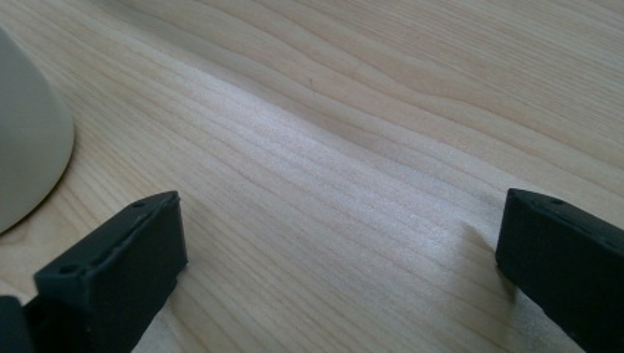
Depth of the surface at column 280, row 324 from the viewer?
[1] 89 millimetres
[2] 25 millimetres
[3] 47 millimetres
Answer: 1
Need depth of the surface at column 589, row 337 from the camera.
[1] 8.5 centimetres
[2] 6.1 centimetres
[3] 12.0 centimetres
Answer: 2
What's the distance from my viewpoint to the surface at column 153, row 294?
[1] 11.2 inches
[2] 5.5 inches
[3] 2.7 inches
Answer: 3
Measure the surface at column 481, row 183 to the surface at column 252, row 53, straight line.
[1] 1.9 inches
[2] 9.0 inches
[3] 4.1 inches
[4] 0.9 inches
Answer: 3
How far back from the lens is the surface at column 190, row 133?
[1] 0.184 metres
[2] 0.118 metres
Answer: 2
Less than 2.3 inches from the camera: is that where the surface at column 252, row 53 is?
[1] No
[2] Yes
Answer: 1
